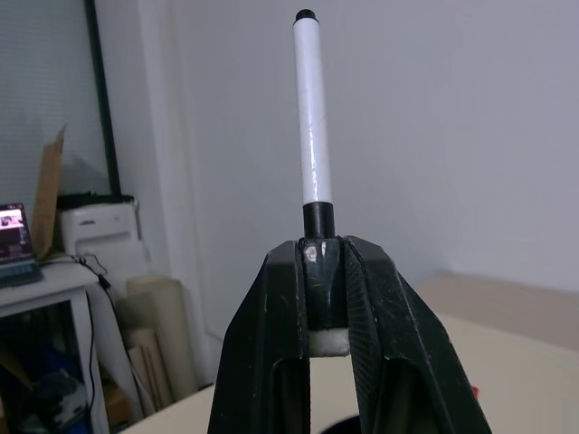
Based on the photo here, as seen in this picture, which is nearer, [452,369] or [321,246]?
[452,369]

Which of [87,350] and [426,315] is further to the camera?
[87,350]

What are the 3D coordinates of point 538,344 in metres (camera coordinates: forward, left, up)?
(0.404, -0.286, -0.143)

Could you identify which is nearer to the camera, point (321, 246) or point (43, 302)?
point (321, 246)

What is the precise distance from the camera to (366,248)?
0.084m

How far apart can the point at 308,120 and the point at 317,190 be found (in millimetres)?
21

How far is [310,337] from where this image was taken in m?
0.088

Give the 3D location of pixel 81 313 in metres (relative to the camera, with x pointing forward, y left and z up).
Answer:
(0.957, 0.562, -0.255)

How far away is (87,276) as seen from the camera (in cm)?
97.4

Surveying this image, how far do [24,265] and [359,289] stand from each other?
4.136ft

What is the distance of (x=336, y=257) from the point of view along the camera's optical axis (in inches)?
3.57

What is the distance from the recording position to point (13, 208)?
41.57 inches

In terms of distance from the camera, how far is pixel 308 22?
4.22 inches

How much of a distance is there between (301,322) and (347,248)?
28 millimetres

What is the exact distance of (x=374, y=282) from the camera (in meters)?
0.072

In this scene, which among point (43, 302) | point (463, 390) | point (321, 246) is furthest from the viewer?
point (43, 302)

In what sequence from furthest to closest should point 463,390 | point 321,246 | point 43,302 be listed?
point 43,302, point 321,246, point 463,390

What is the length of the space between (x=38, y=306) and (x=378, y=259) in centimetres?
103.3

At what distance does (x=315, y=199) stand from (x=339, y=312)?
0.031 m

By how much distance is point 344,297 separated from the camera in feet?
0.290

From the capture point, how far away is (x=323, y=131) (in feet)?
0.339

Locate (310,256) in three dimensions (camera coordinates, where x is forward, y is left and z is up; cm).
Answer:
(9.1, -0.5, -0.9)

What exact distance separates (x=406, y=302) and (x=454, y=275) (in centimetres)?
66.2
